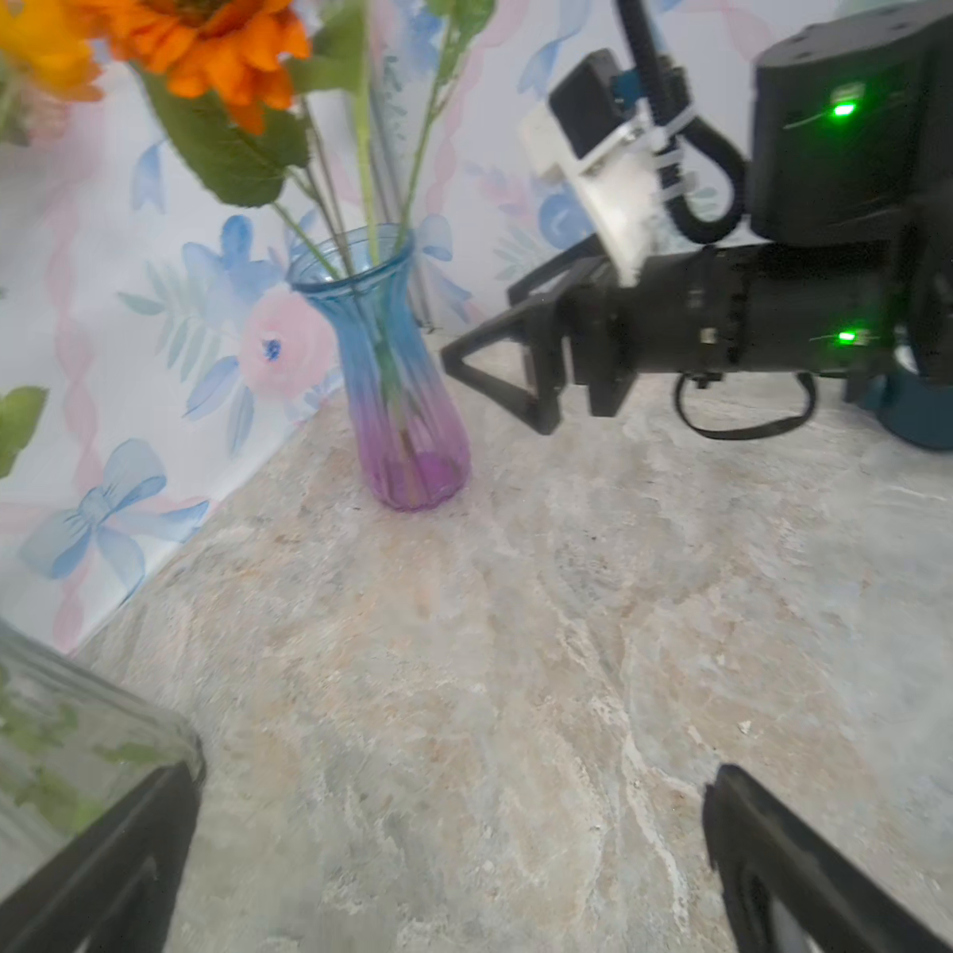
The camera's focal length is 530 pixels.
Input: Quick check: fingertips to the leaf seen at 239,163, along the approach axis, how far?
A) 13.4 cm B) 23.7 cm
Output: B
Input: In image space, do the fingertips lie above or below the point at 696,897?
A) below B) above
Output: B
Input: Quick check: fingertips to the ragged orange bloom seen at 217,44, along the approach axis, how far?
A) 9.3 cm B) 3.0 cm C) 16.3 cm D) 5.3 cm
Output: C
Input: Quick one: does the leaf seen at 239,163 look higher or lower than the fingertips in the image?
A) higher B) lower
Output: A
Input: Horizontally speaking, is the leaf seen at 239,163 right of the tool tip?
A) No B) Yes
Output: A
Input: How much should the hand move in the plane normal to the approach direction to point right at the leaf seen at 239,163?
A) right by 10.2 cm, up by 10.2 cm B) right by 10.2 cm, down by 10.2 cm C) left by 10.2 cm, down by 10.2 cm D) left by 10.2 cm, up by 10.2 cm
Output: D
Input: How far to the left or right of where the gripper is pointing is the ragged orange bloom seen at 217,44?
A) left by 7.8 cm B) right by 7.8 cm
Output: A
